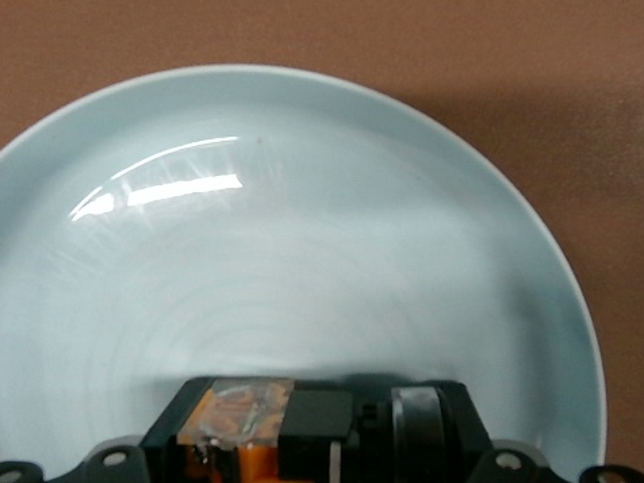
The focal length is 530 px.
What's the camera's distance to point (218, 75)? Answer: 12.7 centimetres.
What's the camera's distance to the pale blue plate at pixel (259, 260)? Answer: 14.4 centimetres.
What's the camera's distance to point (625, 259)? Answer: 14.1 centimetres.
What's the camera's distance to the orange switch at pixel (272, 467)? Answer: 12.2 centimetres.
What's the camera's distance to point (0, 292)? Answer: 14.7 centimetres.
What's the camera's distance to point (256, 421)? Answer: 12.8 centimetres.
